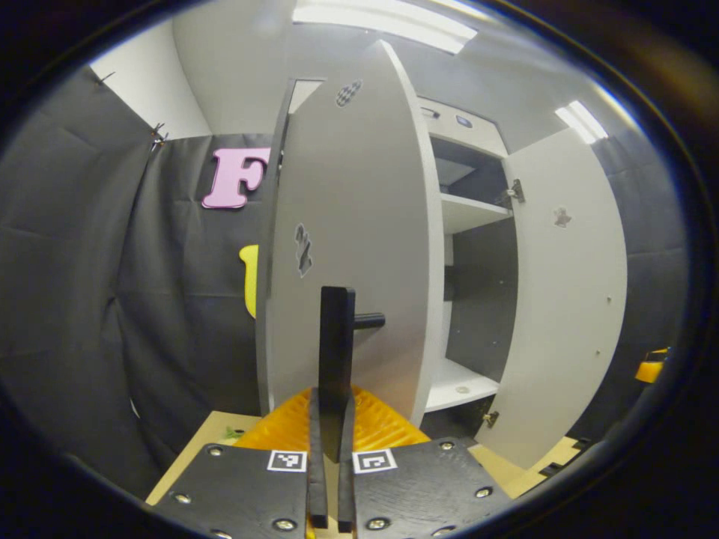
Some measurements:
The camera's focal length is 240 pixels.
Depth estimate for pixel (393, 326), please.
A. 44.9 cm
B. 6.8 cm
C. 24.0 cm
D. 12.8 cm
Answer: D
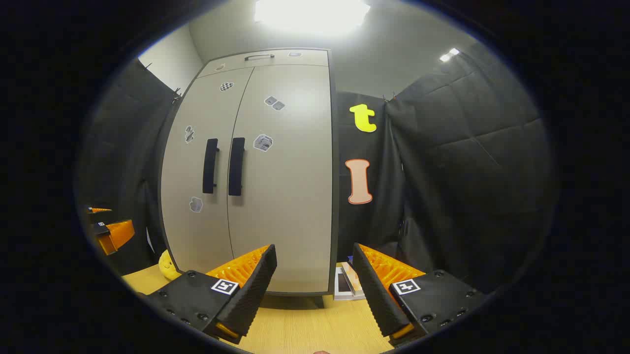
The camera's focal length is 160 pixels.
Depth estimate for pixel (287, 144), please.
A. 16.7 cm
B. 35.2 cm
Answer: B
